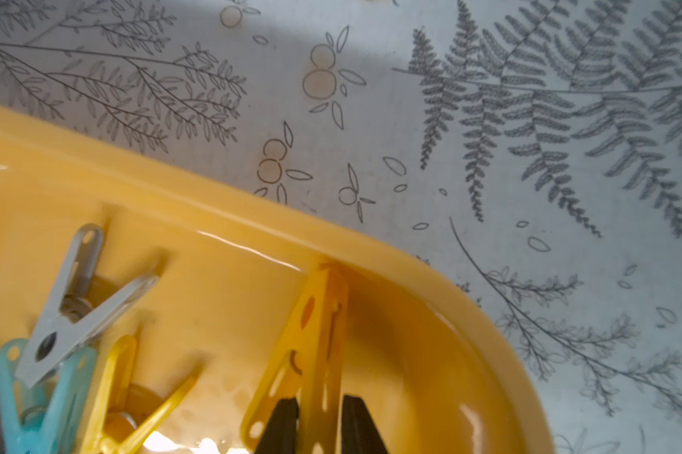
<question>If the image were mirrored left-to-right, which side would the yellow clothespin near (305, 365) be on relative to the teal clothespin near (41, 429), left or right?</question>
<answer>left</answer>
<question>With the photo rotated by one half turn, is the yellow clothespin near (305, 365) to the right or left of the grey clothespin near (67, 326)?</question>
<answer>left</answer>
<question>In a top-bottom mirrored copy of this photo, which side shows the grey clothespin near (67, 326), right or left?</question>
<answer>left</answer>
<question>After giving the photo a quarter turn to the left, is the gripper above or below the teal clothespin near (41, 429)?</question>
<answer>above</answer>
